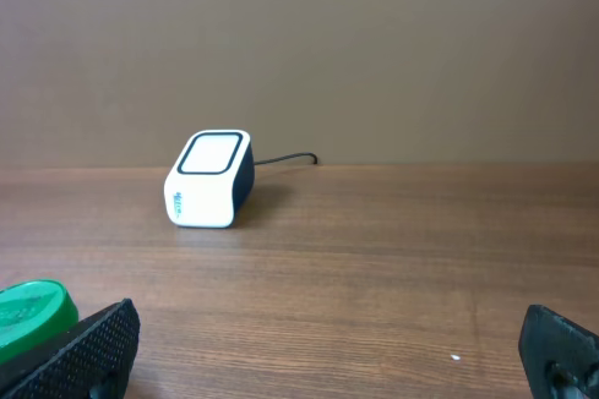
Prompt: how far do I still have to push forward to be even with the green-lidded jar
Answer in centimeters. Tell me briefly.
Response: 12.0cm ahead.

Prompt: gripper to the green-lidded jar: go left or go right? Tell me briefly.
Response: Left.

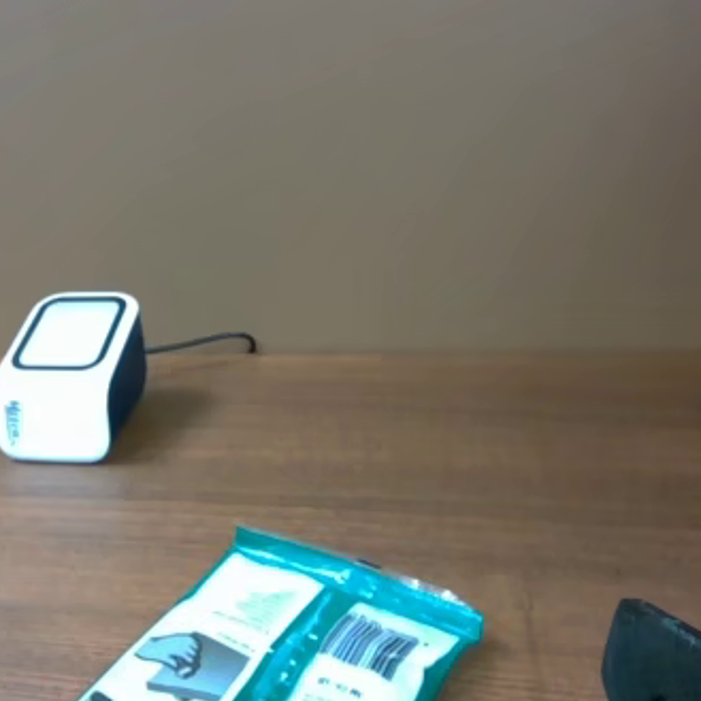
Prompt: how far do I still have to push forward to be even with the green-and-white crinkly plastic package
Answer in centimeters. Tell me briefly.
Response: 14.4cm ahead.

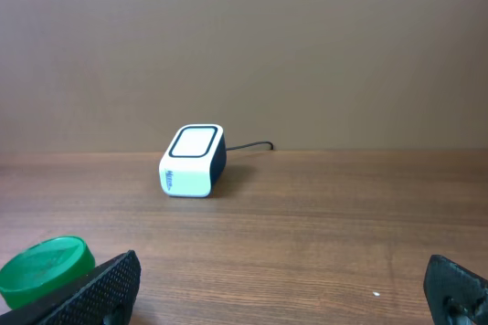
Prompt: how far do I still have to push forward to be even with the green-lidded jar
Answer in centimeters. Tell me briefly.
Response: 12.0cm ahead.

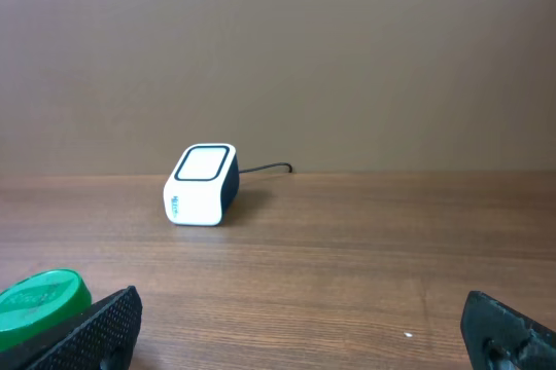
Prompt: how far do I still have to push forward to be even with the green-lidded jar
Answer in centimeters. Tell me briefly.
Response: 12.0cm ahead.

